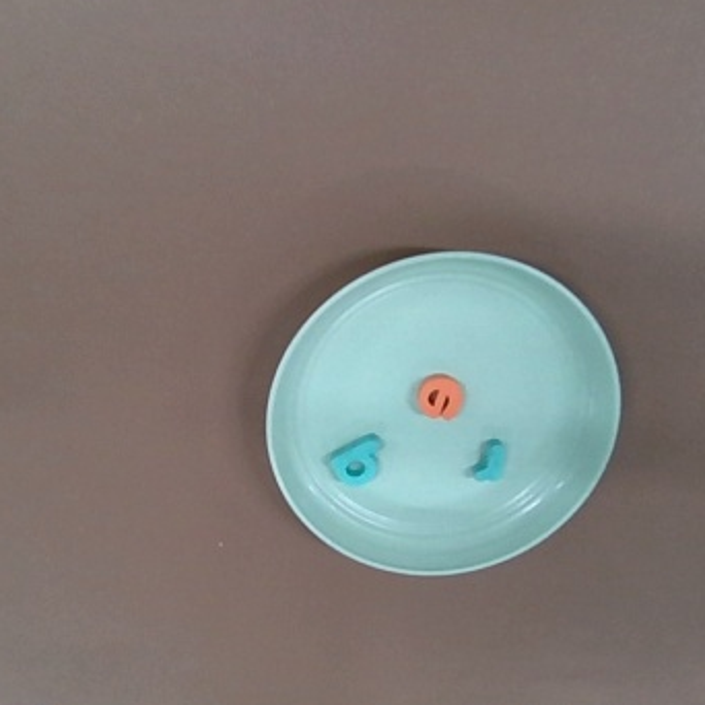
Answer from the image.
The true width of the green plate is 19.6cm.
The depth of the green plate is 49.1cm.
